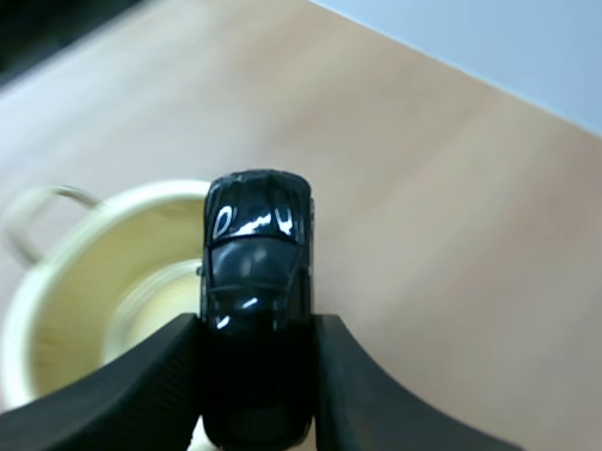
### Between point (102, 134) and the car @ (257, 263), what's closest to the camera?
car @ (257, 263)

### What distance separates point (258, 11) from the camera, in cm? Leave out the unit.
51.3

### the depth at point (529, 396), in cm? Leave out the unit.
25.9

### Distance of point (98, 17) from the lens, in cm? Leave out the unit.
162.5

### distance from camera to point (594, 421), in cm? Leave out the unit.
24.7

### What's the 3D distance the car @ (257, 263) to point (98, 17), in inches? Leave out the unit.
72.1

